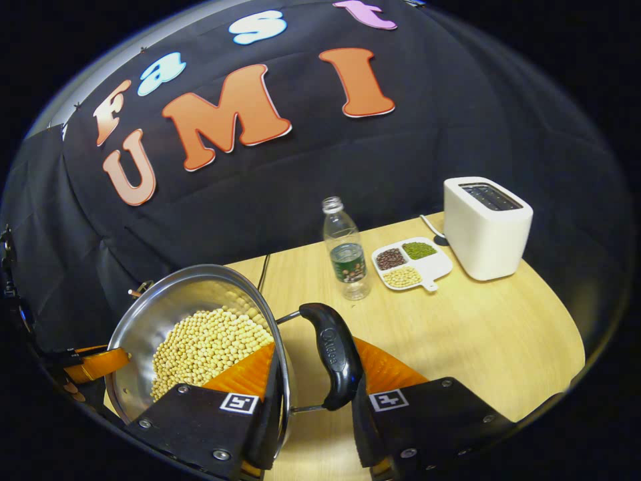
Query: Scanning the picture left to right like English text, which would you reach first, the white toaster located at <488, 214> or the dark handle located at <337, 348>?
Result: The dark handle.
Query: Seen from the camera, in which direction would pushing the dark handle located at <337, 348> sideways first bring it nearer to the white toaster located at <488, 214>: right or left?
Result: Right.
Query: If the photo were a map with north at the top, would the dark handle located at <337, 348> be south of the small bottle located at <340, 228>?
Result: Yes.
